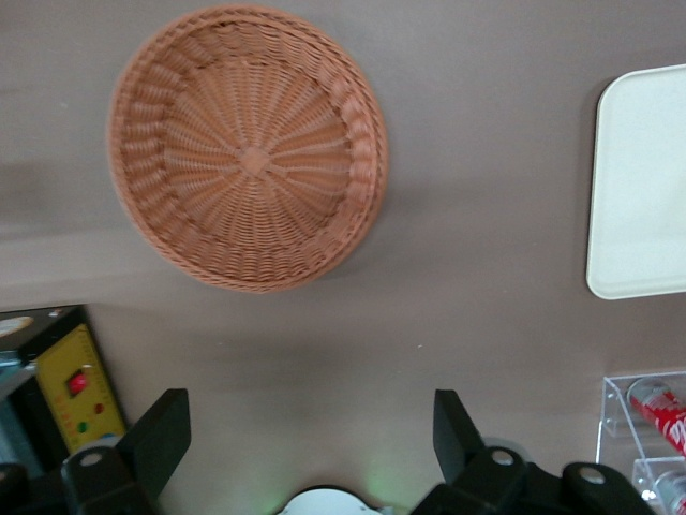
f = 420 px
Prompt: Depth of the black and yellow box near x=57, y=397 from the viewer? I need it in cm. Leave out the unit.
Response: 49.4

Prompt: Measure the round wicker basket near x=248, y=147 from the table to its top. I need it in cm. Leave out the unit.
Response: 5.6

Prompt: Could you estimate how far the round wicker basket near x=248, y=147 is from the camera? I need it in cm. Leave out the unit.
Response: 47.9

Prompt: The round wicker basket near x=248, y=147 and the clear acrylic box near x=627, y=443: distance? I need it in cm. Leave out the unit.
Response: 67.9

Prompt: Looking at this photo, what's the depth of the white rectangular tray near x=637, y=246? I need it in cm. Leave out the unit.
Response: 51.1

